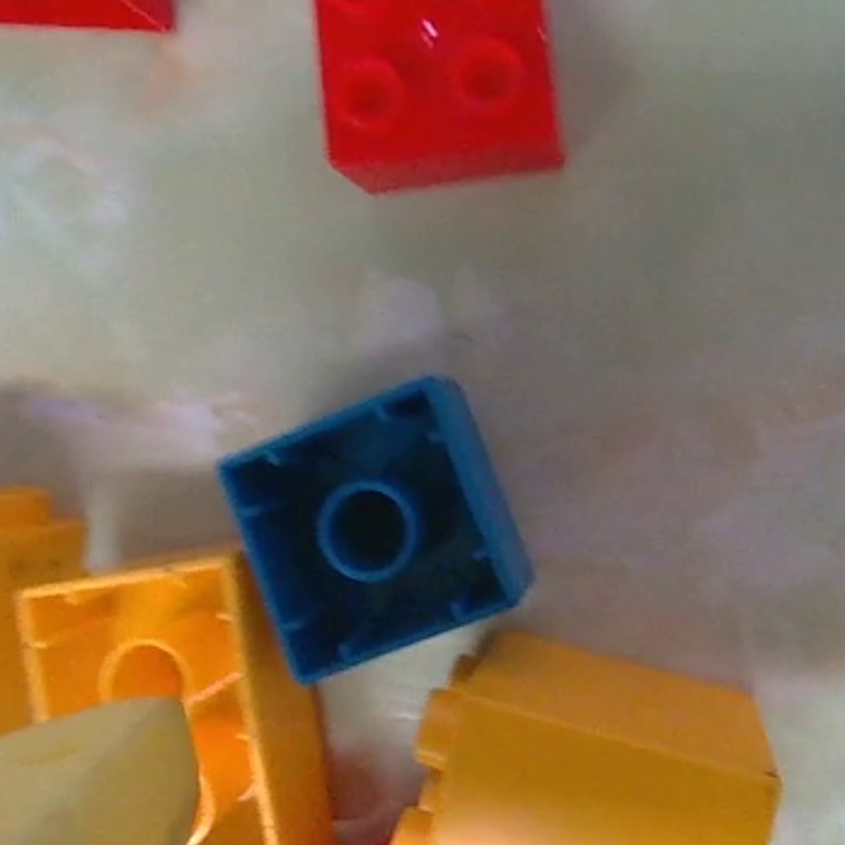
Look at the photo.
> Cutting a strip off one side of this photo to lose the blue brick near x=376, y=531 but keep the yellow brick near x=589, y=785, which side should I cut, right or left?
left
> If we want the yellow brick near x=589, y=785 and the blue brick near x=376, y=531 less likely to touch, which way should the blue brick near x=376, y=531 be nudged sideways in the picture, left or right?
left
